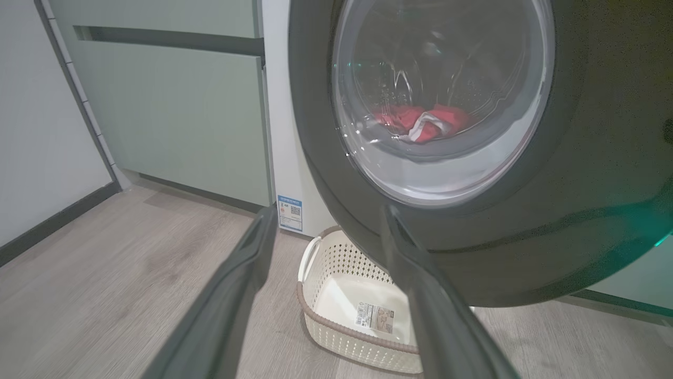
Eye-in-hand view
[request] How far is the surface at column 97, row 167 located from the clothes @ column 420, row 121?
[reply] About 103.1 cm
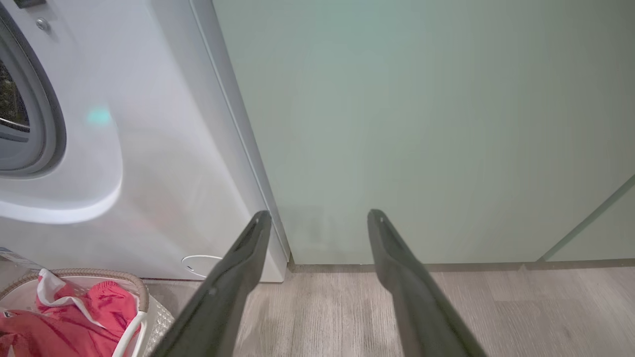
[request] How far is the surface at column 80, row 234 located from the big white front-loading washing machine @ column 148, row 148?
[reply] About 28.4 cm
